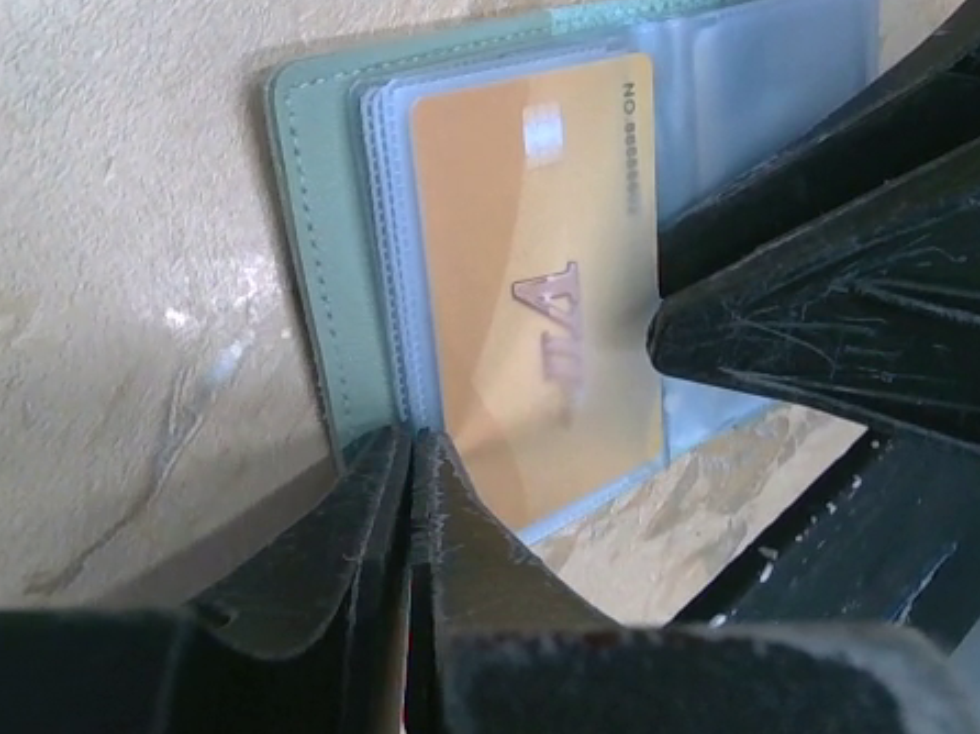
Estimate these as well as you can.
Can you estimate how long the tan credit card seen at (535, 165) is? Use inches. 3.3 in.
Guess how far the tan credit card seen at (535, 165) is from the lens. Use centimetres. 14.9 cm.
